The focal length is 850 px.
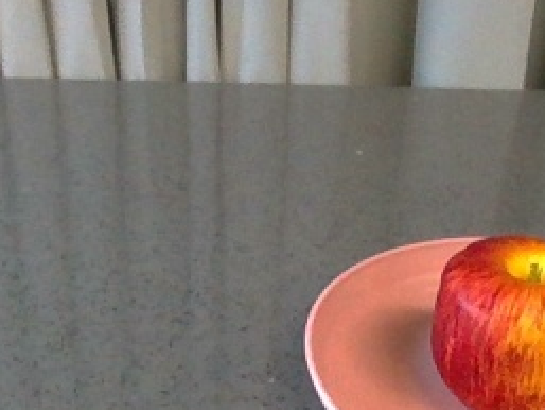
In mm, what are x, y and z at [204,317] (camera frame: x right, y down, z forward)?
(-33, 54, 404)

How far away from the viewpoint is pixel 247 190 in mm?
544

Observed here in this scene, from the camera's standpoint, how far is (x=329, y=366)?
338 millimetres

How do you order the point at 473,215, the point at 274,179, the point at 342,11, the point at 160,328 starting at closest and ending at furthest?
the point at 160,328 → the point at 473,215 → the point at 274,179 → the point at 342,11

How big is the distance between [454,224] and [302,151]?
5.49 inches

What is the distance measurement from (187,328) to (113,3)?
0.405 meters

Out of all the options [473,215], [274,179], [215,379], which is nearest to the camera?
[215,379]

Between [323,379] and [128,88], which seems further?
[128,88]

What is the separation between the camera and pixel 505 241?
0.333 metres

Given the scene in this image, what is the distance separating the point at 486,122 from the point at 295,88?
163 millimetres

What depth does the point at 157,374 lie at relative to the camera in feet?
1.187

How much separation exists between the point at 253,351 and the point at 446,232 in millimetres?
168

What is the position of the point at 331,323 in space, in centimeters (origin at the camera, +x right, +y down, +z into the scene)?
(2.5, 5.1, 36.1)

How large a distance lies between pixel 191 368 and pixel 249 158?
0.251 m

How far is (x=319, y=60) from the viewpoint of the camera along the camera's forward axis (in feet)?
2.384

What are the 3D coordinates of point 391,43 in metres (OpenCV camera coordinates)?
(0.104, -0.141, 0.761)

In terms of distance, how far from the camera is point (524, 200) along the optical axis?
0.544m

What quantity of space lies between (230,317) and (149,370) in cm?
5.6

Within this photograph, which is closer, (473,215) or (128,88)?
(473,215)

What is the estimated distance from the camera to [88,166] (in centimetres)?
56.9

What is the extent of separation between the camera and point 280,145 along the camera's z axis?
2.021 feet

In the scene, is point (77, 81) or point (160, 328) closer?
point (160, 328)

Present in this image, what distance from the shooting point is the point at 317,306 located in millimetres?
359
